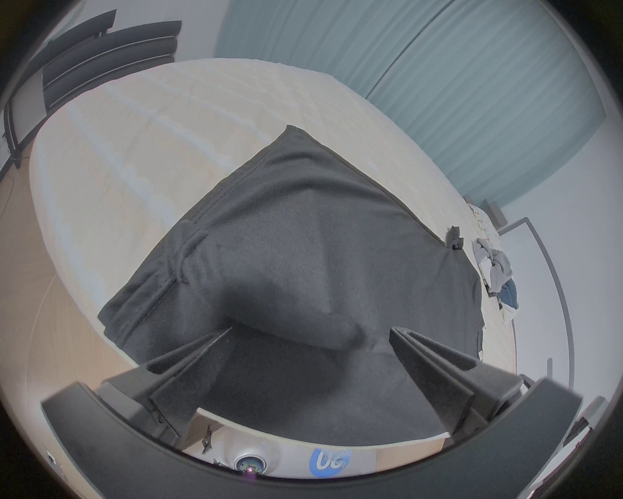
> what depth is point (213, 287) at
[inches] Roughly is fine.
4 inches.
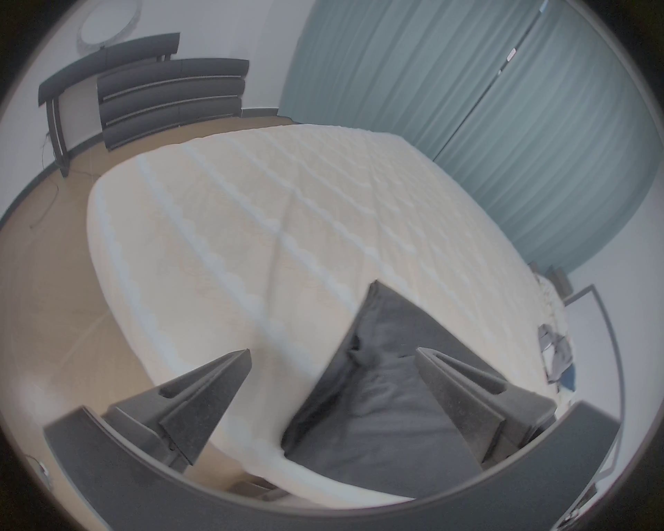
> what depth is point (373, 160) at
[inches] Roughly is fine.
18 inches.
